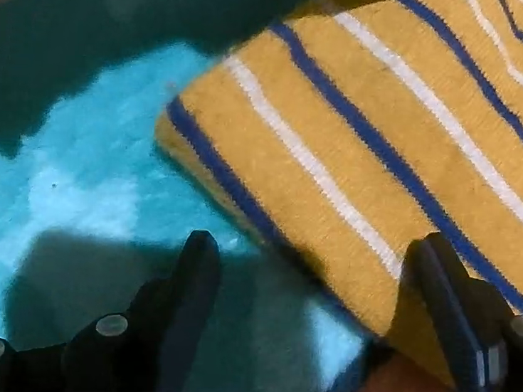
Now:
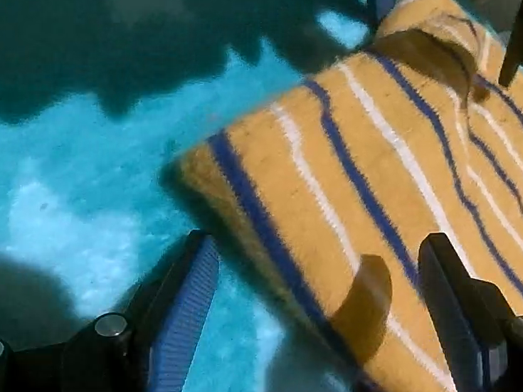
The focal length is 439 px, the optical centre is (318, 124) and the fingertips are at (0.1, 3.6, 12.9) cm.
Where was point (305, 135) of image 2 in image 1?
[267, 80]
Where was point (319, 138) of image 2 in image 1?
[290, 78]
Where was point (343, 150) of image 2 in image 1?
[326, 83]
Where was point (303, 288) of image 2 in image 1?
[277, 237]
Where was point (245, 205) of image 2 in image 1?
[207, 162]
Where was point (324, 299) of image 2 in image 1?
[302, 247]
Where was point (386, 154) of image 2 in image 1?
[380, 75]
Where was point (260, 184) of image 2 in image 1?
[218, 139]
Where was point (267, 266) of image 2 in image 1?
[242, 218]
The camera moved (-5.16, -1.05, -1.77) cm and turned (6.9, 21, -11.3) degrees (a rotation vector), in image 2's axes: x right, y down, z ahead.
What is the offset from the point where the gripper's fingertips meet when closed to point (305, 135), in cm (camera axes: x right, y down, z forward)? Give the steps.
Same point in image 1: (267, 80)
Lens distortion: small
Without the rotation = (267, 80) rotated by (-6.9, -21, 11.3) degrees = (96, 104)
Shift in x = 96 - 305 = -209 px
Pixels from centre = 96 - 318 = -222 px
Depth = (focal length · move right - pixels from centre · move ahead) / shift = (439 · (-5.16) - (-222) · (-1.77)) / (-209) = (-2265.24 - 392.94) / (-209) = -2658.18 / (-209) = 12.7 cm
Right of the camera = (x - centre x) · depth / focal length = (305 - 318) · 12.7 / 439 = -0.4 cm
Down from the camera = (y - centre y) · depth / focal length = (135 - 124) · 12.7 / 439 = 0.3 cm
From the fingertips = (right, down, depth) - fingertips = (-0.4, 0.3, 12.7) - (0.1, 3.6, 12.9) = (-0.5, -3.3, -0.2) cm
Would the fingertips close on that exact spot? no
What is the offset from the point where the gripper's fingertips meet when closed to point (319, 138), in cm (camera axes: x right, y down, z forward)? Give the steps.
Same point in image 1: (290, 78)
Lens distortion: small
Without the rotation = (290, 78) rotated by (-6.9, -21, 11.3) degrees = (124, 108)
Shift in x = 124 - 319 = -195 px
Pixels from centre = 124 - 318 = -194 px
Depth = (focal length · move right - pixels from centre · move ahead) / shift = (439 · (-5.16) - (-194) · (-1.77)) / (-195) = (-2265.24 - 343.38) / (-195) = -2608.62 / (-195) = 13.4 cm
Right of the camera = (x - centre x) · depth / focal length = (319 - 318) · 13.4 / 439 = 0.0 cm
Down from the camera = (y - centre y) · depth / focal length = (138 - 124) · 13.4 / 439 = 0.4 cm
From the fingertips = (right, down, depth) - fingertips = (0.0, 0.4, 13.4) - (0.1, 3.6, 12.9) = (-0.1, -3.2, 0.5) cm
Would the fingertips close on that exact spot? no
